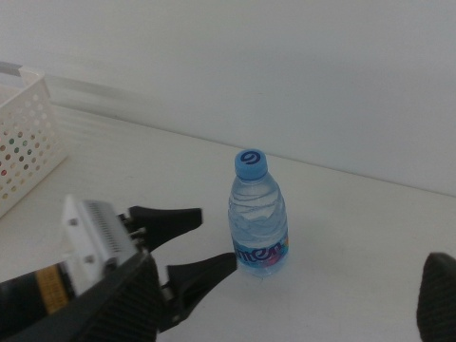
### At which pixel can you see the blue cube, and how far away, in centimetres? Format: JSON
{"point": null, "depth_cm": null}

